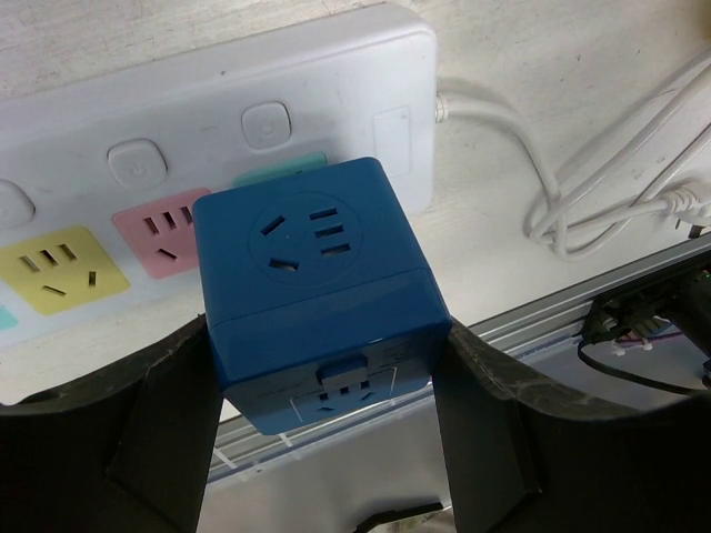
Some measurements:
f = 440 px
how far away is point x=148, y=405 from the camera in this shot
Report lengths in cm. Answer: Close to 8.3 cm.
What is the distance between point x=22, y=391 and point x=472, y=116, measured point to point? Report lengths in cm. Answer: Roughly 27.1 cm.
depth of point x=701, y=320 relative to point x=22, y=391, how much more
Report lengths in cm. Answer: Close to 13.8 cm.
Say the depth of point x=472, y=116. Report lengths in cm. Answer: Around 20.0 cm.
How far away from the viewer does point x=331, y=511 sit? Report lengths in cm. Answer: About 57.0 cm.
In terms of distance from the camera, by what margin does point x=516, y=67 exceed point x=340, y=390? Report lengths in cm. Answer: Point x=516, y=67 is 6.6 cm farther back.
